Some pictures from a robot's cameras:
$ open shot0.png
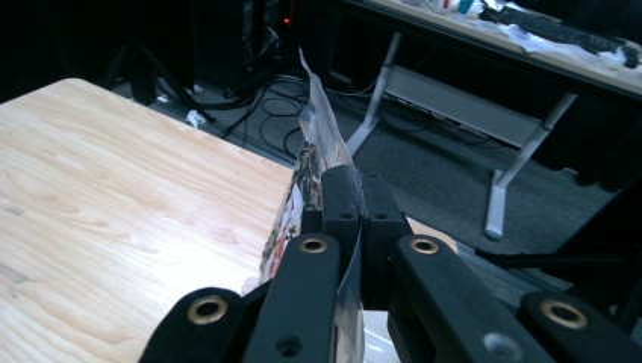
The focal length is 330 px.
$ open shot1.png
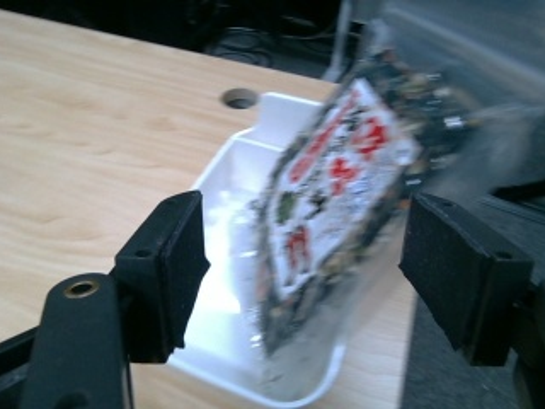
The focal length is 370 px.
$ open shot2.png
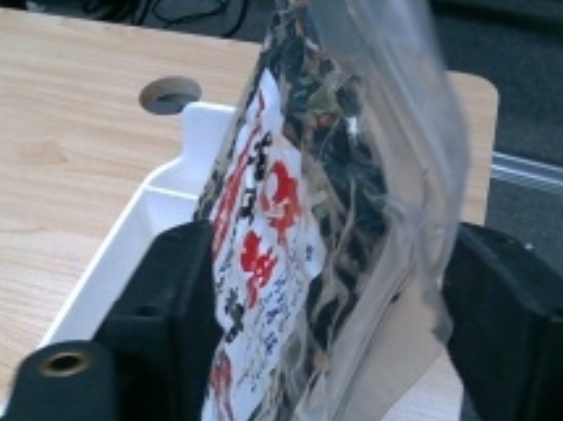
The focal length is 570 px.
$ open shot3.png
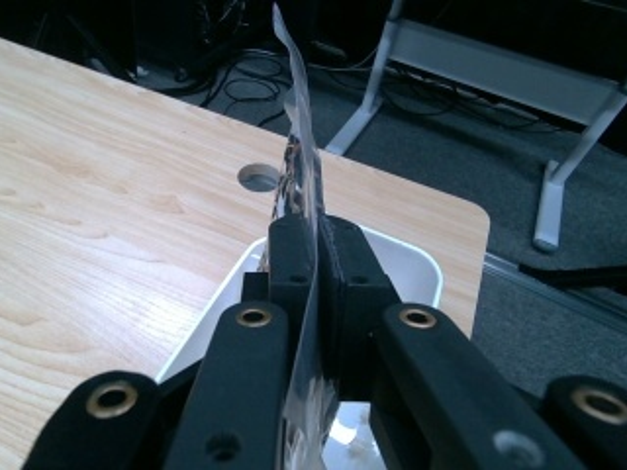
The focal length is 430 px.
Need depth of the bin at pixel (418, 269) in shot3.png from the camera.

About 0.35 m.

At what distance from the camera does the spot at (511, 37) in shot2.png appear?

About 1.54 m.

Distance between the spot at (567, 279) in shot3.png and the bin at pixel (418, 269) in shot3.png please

About 1.04 m.

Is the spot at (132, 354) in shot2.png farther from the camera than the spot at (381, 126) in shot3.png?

No.

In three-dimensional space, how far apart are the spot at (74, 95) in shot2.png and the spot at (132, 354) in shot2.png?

About 0.43 m.

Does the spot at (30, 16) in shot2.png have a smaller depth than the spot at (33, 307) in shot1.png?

No.

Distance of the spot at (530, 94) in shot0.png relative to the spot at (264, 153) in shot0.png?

About 1.16 m.

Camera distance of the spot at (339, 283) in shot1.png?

About 0.19 m.

